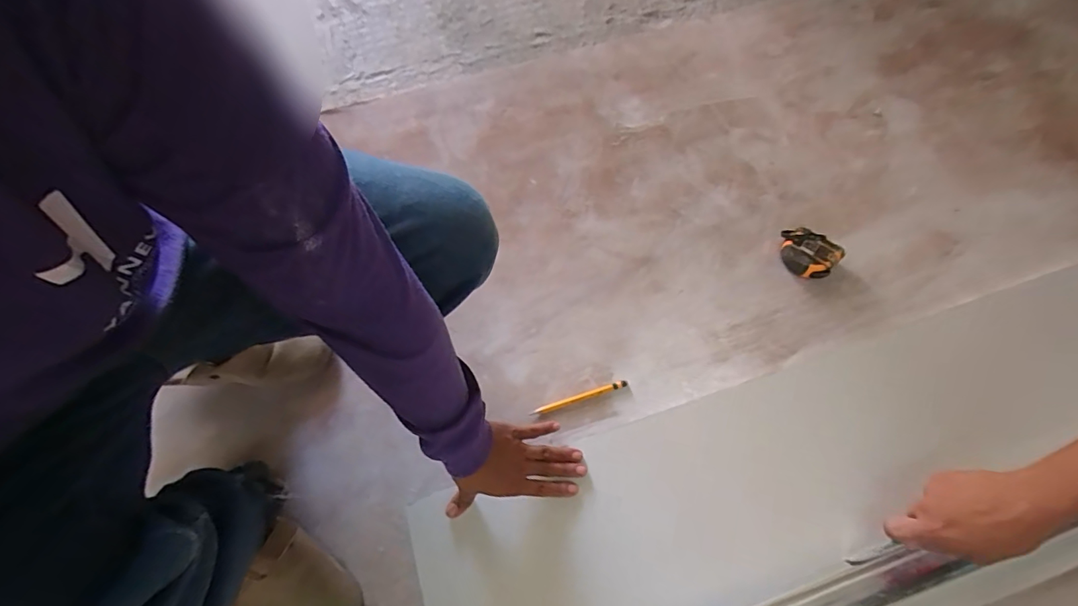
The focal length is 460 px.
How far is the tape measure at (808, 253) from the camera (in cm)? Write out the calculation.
Opposite edges: (779, 253), (845, 253)
Actual size parallel to the image plane ~ 10.0 cm
Apparent size = 845 - 779 = 66 px
Distance from the camera = focal length * actual size / apparent size = 460 * 10.0 / 66 = 69.7 cm
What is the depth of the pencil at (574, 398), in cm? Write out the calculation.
Opposite edges: (531, 414), (627, 381)
Actual size parallel to the image plane ~ 14.2 cm
Apparent size = sqrt((627 - 531)**2 + (414 - 381)**2) = 102 px
Distance from the camera = focal length * actual size / apparent size = 460 * 14.2 / 102 = 64.0 cm
